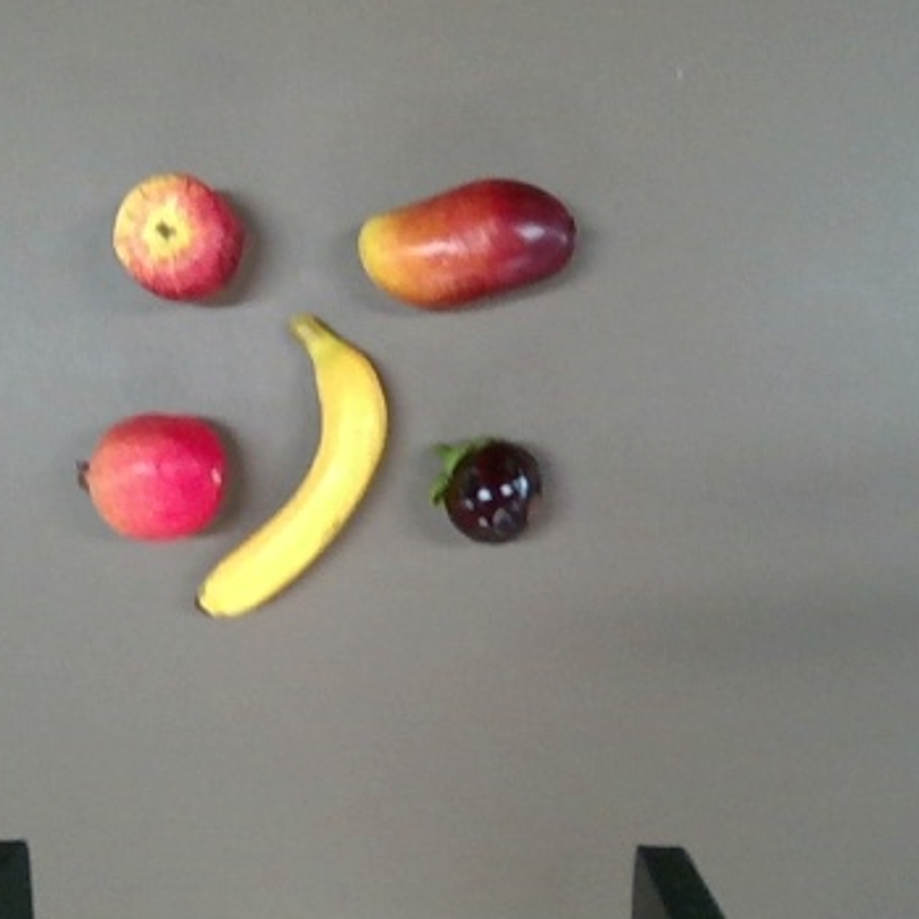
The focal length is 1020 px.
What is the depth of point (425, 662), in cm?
64.7
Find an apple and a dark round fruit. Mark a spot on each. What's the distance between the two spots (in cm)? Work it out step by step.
Apple: pixel (180, 238), depth ≈ 56.4 cm
Dark round fruit: pixel (488, 493), depth ≈ 58.1 cm
Difference in the image plane ≈ 22.2 cm
Depth difference = 58.1 - 56.4 = 1.7 cm
Total distance = √(difference in the image plane² + depth difference²) = √(22.2² + 1.7²) = 22.3 cm
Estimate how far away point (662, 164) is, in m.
0.601
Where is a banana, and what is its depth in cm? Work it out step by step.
Location: (290, 541)
Edge pixels: (262, 605), (351, 345)
Apparent size = √((351 - 262)² + (605 - 345)²) = 275 px
True size ≈ 16.6 cm
Distance from the camera = focal length × true size / apparent size = 1020 × 16.6 / 275 = 61.6 cm
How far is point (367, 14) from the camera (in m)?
0.602
